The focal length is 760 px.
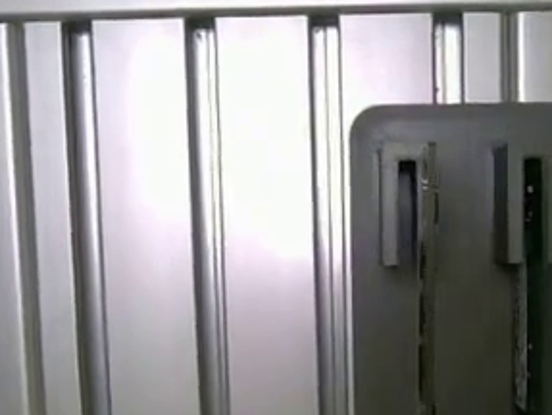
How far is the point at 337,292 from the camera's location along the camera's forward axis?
24.7 centimetres

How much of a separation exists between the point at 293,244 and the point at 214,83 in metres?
0.058

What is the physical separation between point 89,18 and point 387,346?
0.142 m

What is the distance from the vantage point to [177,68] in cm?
25.5

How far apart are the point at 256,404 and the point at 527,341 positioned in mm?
90

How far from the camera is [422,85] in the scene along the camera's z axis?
9.67 inches

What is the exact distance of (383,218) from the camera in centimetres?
22.0

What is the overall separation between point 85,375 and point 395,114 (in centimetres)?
13.3

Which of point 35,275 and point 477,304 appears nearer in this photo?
point 477,304

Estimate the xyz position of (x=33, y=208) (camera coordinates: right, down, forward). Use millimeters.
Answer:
(-78, 1, 258)

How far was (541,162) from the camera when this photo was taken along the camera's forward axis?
0.687 feet

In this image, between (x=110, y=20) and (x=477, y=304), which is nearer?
(x=477, y=304)

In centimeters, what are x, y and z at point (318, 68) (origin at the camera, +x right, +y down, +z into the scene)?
(1.4, -4.5, 25.2)

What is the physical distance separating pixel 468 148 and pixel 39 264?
14.3 centimetres

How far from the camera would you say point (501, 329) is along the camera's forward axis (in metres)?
0.228

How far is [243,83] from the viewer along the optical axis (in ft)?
0.829

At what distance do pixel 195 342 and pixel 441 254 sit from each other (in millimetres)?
85

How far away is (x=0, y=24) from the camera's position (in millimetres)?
260

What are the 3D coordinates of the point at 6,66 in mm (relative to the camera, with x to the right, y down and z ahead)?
(-85, -44, 260)

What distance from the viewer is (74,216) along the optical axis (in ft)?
0.842

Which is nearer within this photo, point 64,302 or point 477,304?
point 477,304
